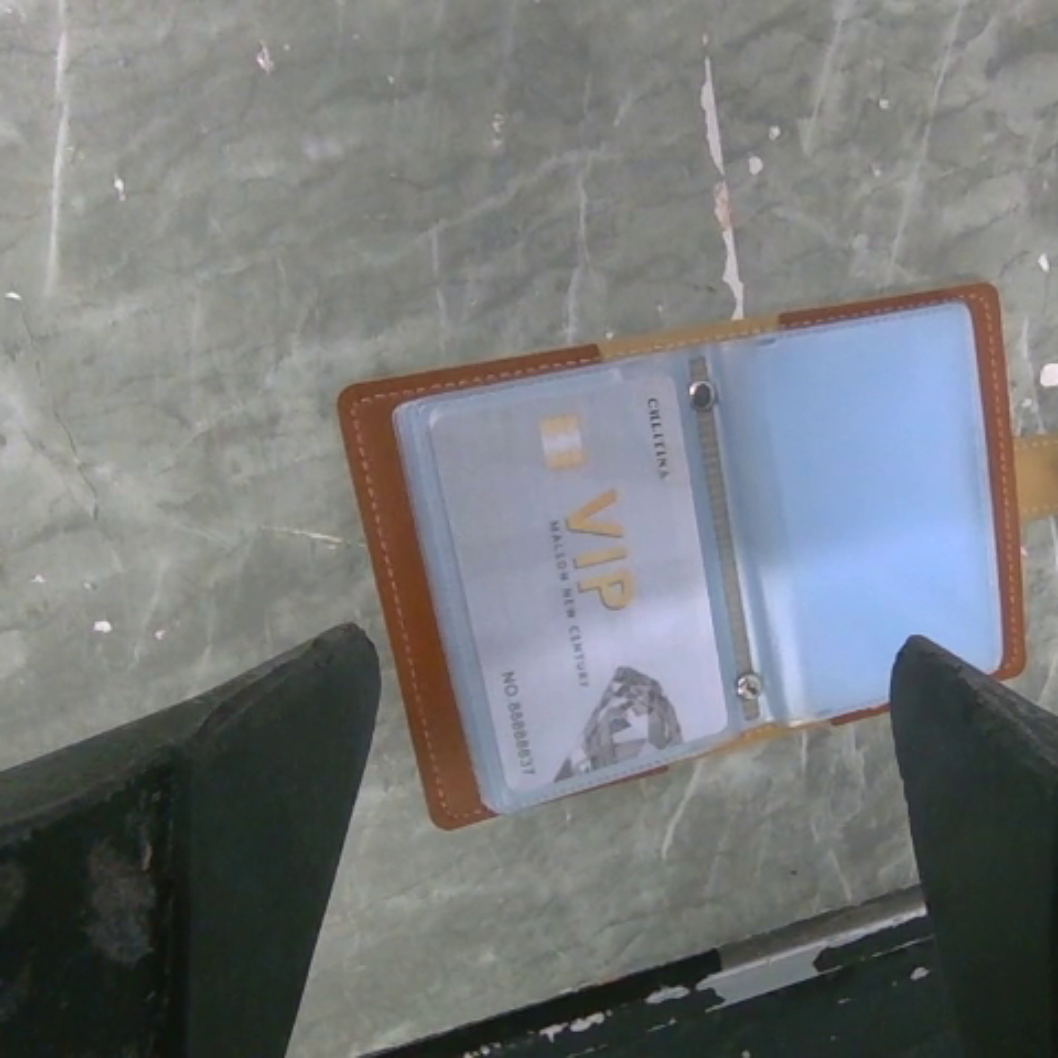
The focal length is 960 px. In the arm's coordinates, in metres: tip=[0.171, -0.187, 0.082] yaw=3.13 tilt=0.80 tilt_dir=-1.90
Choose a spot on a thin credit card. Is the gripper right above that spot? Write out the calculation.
Thin credit card: pixel (565, 472)
Spot straight below the gripper: (554, 576)
Gap right in the image ≈ 0.003 m
Gap up in the image ≈ 0.022 m
Image right, in the arm's axes = (cos(yaw), sin(yaw)) = (cos(3.13), sin(3.13)) = (-1.000, 0.012)
Image up, in the arm's axes = (-sin(yaw), cos(yaw)) = (-0.012, -1.000)
Move = gap right · image right + gap up · image up = 0.003 · (-1.000, 0.012) + 0.022 · (-0.012, -1.000) = (-0.003, -0.022) m
Goal = tip + move = (0.171, -0.187) + (-0.003, -0.022) = (0.168, -0.209) m
Distance to move = √((-0.003)² + (-0.022)²) = 0.022 m
Lined up (within 0.02 m)? 0.022 ≥ 0.02, so no
